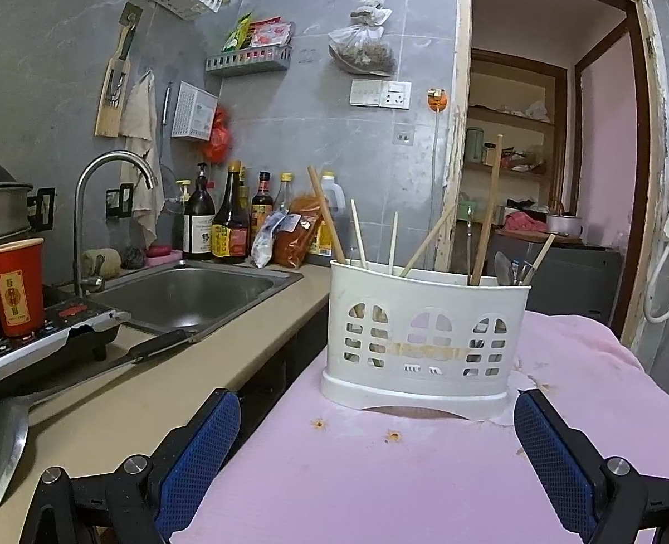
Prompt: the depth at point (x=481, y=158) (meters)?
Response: about 1.999 meters

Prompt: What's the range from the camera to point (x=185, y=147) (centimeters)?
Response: about 90.2 centimeters

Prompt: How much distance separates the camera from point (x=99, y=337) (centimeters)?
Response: about 29.4 centimeters

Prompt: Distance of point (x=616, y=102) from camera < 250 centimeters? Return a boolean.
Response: true

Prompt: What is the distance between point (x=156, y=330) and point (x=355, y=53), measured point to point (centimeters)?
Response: about 82.2 centimeters

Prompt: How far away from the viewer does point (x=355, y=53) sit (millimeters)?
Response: about 795 millimeters

